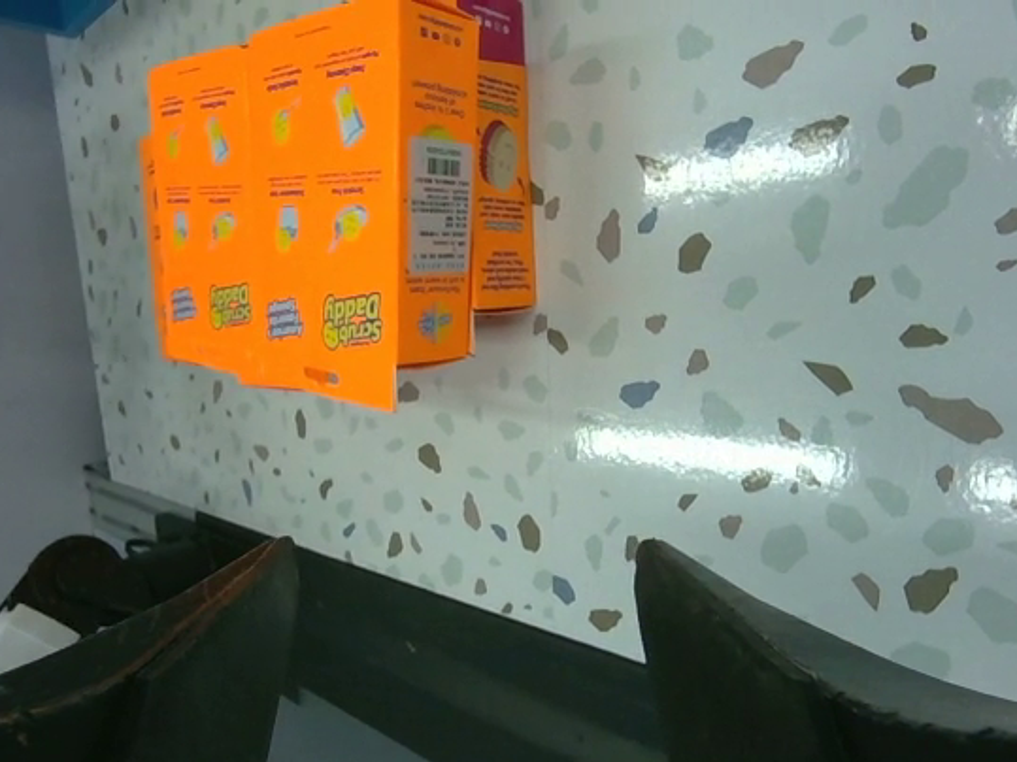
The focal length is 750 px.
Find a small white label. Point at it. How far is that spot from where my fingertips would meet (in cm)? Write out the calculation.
Where the fingertips would meet: at (464, 553), depth ~ 14.9 cm
Small white label: at (442, 165), depth ~ 27.7 cm
Forward = object depth - fingertip depth = 27.7 - 14.9 = 12.8 cm
Right of the fingertips ~ -1.0 cm
Down from the fingertips ~ -13.0 cm
Straight-line distance = sqrt(forward**2 + right**2 + down**2) = sqrt(12.8**2 + (-1.0)**2 + (-13.0)**2) = 18.3 cm
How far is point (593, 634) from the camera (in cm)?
35.5
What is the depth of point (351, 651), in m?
0.501
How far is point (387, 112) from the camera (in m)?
0.266
